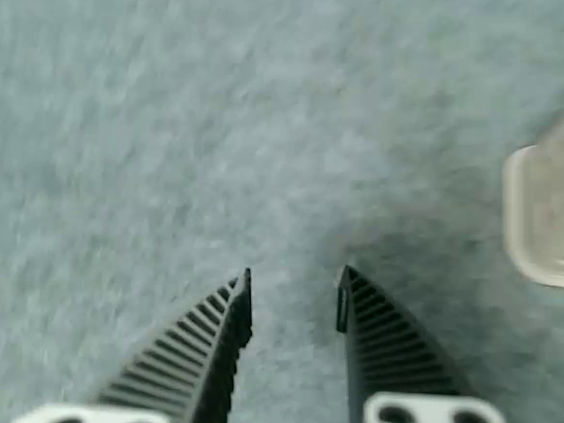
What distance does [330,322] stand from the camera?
0.674 feet

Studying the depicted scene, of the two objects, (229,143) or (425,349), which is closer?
(425,349)

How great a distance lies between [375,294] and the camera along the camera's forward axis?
0.110 meters

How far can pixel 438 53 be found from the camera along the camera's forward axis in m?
0.245

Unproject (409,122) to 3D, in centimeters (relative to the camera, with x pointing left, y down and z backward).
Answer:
(-6.8, -4.8, -23.3)

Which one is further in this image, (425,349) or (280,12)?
(280,12)

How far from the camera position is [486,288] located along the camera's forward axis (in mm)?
208

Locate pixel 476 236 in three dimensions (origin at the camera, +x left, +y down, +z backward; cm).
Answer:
(-9.5, 1.2, -21.5)

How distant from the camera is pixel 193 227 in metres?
0.221

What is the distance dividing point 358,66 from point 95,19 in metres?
0.157

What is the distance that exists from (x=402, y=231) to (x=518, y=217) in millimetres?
57

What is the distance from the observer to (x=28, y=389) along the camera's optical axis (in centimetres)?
20.3

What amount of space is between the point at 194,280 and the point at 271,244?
0.134 feet

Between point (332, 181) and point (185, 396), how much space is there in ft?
0.522

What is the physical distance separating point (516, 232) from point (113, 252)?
0.650 ft

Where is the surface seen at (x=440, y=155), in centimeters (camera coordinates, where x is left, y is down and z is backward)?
(-8.2, -2.9, -22.7)

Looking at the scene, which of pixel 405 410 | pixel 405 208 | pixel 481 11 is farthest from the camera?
pixel 481 11

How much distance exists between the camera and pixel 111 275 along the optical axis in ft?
0.708

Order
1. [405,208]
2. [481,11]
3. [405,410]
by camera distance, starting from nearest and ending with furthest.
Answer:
[405,410] < [405,208] < [481,11]

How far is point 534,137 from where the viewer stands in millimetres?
228

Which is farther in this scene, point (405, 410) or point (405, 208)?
point (405, 208)

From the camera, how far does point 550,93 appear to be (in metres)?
0.235

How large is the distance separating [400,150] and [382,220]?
40mm
